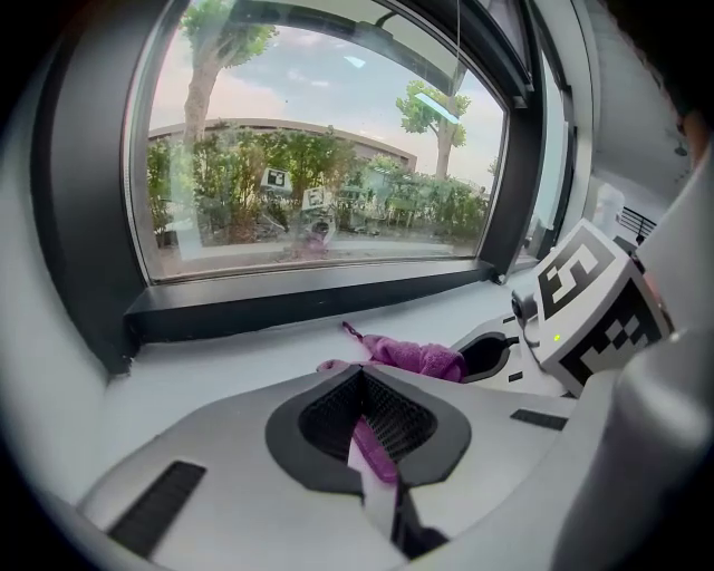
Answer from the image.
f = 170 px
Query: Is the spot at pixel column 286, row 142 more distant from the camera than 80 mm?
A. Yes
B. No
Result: A
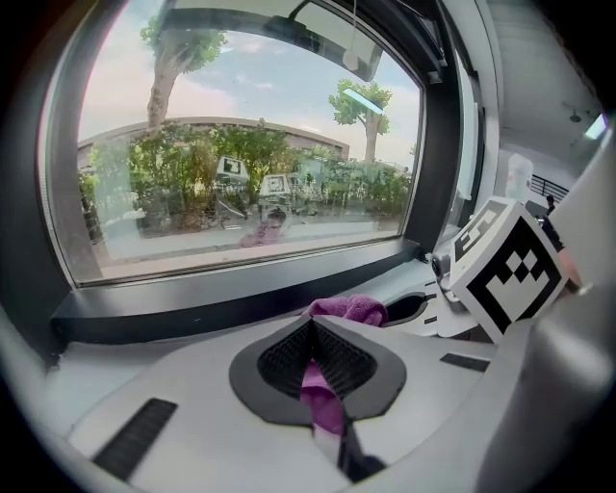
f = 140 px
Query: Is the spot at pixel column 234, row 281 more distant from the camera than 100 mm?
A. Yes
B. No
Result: A
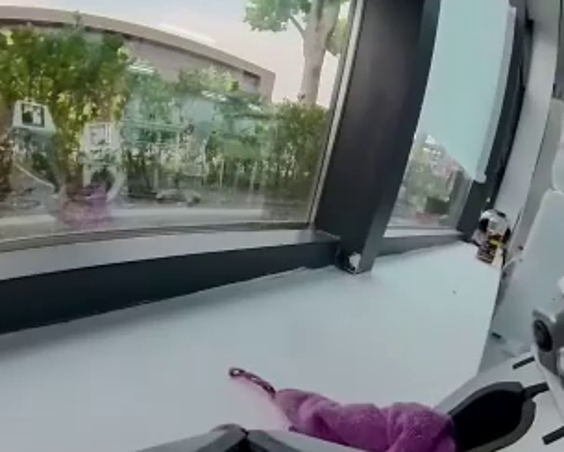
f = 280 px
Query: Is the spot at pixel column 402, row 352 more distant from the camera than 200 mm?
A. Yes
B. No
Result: A
